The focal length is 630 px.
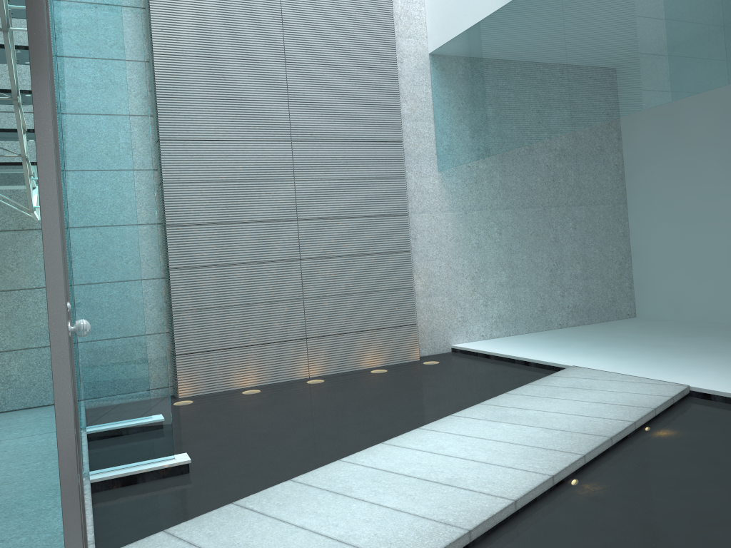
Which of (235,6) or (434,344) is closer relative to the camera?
(235,6)

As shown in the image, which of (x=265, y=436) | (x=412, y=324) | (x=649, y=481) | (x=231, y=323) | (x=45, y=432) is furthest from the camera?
(x=412, y=324)

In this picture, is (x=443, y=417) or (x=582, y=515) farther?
(x=443, y=417)

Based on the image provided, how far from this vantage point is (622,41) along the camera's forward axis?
12.4 ft

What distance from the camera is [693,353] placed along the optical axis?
4.43 metres

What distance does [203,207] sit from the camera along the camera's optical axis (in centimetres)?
465

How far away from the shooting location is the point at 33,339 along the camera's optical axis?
4.31 meters

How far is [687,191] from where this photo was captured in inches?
237

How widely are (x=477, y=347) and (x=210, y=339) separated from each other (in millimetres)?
2274

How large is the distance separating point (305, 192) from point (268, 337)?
1.17 meters

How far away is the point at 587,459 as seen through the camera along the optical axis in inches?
98.9

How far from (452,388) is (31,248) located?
3013mm

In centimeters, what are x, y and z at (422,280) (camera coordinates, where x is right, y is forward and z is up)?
(51, 562, -25)

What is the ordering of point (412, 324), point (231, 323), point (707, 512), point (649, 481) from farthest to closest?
point (412, 324) > point (231, 323) > point (649, 481) > point (707, 512)

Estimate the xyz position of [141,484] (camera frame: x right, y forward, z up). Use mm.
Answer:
(-968, 2737, -1004)

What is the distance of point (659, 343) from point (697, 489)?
295cm

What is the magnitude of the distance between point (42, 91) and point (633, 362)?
4.12 meters

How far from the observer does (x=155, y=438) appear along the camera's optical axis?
2.83 m

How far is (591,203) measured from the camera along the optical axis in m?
6.48

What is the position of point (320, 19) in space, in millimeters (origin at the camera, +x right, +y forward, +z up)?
(-365, 5099, 1874)

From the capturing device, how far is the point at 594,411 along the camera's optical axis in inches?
123

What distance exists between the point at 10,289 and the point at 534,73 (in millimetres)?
3903
